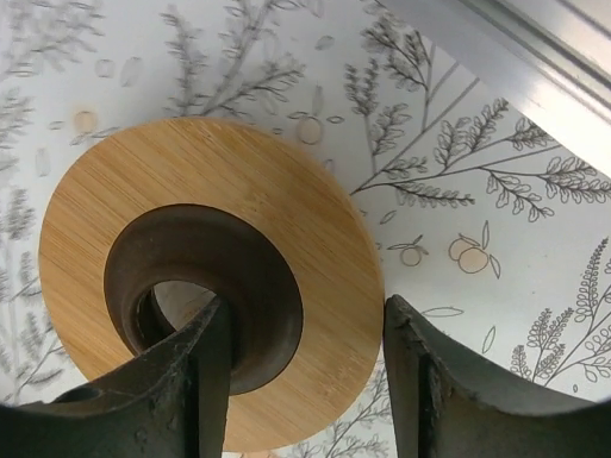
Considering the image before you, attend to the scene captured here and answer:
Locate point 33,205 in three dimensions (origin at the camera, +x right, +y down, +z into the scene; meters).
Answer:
(-0.116, -0.010, 0.202)

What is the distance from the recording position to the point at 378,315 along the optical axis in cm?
14.2

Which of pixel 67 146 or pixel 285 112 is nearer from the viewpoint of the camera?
pixel 285 112

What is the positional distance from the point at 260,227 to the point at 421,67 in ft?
0.228

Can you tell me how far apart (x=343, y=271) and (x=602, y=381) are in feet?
0.318

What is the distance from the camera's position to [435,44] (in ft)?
0.465

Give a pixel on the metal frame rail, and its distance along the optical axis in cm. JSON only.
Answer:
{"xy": [556, 48], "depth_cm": 13.6}

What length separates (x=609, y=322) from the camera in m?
0.146

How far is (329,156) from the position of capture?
0.522 feet

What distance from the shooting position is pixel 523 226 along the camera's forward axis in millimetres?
146

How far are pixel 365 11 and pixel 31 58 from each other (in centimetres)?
12.9

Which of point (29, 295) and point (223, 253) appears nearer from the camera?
point (223, 253)

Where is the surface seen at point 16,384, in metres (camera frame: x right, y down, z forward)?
(-0.148, 0.080, 0.235)

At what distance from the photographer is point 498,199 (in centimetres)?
14.7

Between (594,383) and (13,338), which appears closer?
(594,383)

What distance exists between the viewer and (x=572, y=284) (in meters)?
0.146

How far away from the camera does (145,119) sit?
17.6cm

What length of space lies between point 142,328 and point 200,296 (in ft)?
0.094
